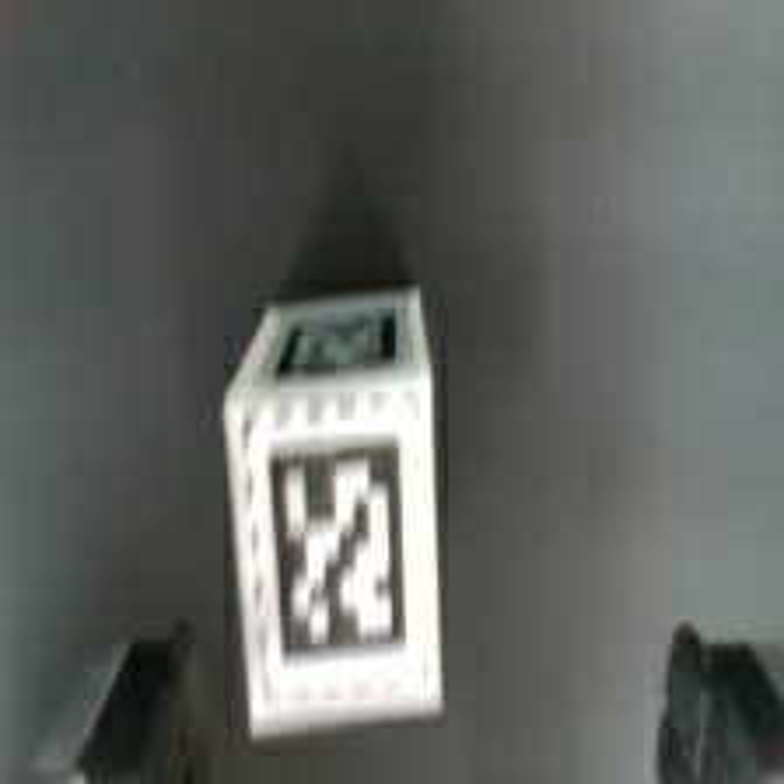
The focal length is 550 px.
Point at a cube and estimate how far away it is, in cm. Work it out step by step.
Location: (327, 411)
Edge pixels: (232, 522), (431, 506)
Apparent span = sqrt((431 - 232)**2 + (522 - 506)**2) = 200 px
Real span ~ 3.1 cm
Depth = focal length * real span / apparent span = 550 * 3.1 / 200 = 8.5 cm
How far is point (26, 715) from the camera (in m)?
0.124
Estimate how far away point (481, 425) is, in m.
0.115
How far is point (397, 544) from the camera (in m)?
0.087
